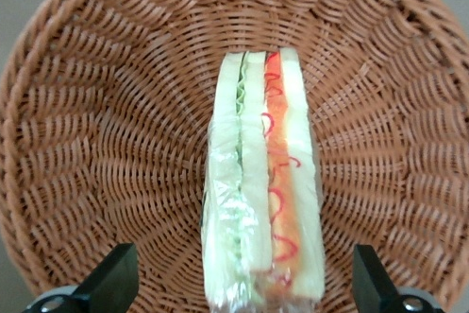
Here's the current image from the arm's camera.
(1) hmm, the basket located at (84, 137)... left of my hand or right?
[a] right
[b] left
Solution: b
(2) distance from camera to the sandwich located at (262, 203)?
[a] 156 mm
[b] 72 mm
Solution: a
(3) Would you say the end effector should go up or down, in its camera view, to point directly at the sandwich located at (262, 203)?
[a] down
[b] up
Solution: b
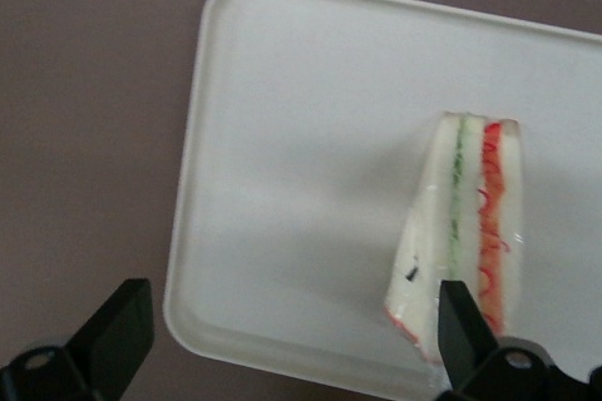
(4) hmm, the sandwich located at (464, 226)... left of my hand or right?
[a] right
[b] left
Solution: a
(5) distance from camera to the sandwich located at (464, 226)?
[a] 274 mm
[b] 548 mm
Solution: a
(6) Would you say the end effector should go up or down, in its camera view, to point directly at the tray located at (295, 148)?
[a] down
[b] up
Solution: b
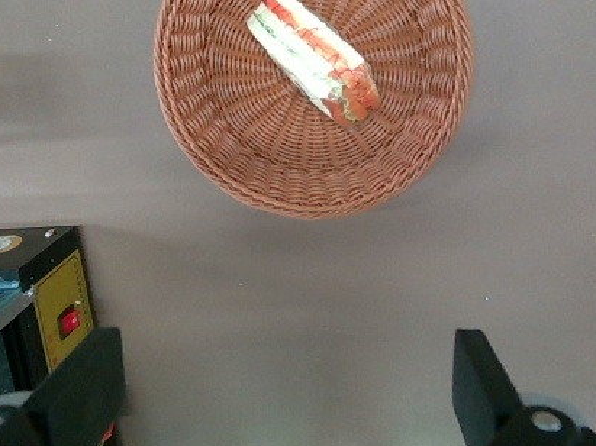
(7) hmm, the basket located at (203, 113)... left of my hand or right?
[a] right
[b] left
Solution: b
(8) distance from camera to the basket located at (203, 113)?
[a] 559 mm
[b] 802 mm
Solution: a
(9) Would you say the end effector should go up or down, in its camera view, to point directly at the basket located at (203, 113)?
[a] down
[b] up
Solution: b
